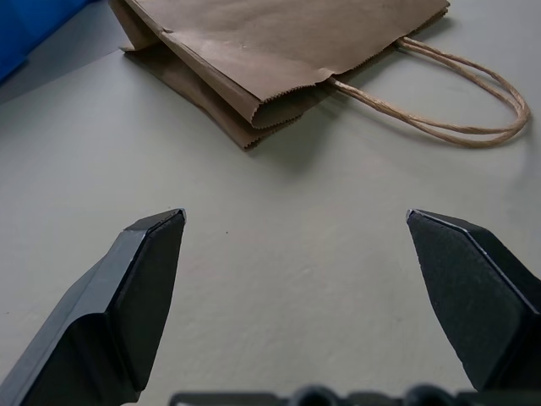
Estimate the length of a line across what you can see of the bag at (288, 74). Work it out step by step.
True span ~ 21.6 cm
Edge pixels: (155, 74), (496, 74)
Span in pixels = 496 - 155 = 341 px
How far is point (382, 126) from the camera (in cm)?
18.3
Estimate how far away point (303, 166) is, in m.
0.168
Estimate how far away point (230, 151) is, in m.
0.179
